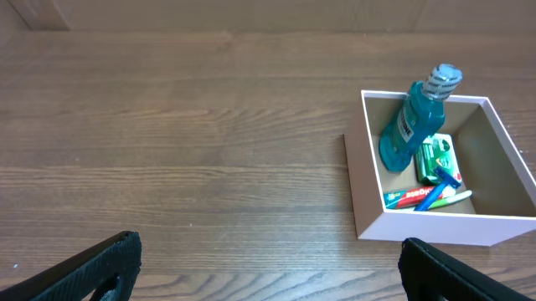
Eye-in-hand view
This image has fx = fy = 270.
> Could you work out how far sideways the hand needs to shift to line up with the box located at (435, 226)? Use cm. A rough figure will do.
right: 20
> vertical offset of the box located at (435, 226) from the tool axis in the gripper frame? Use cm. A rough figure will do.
down: 15
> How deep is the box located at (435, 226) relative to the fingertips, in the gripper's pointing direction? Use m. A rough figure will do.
0.18
